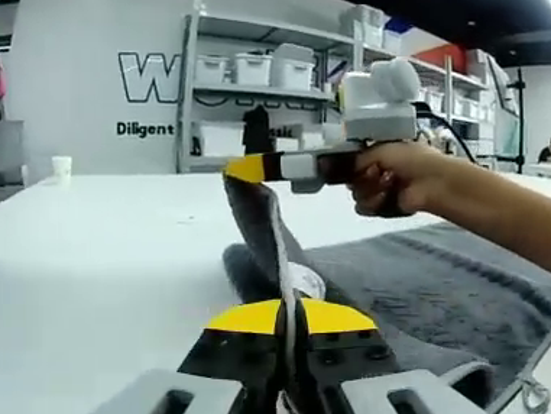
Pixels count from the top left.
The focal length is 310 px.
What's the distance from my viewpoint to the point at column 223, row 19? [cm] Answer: 205.2
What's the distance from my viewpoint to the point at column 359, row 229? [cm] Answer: 54.1
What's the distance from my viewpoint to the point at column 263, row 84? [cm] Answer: 224.6
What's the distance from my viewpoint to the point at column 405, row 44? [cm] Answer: 359.5
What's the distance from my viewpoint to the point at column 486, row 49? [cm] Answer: 388.9
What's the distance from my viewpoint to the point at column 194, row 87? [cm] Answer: 208.9
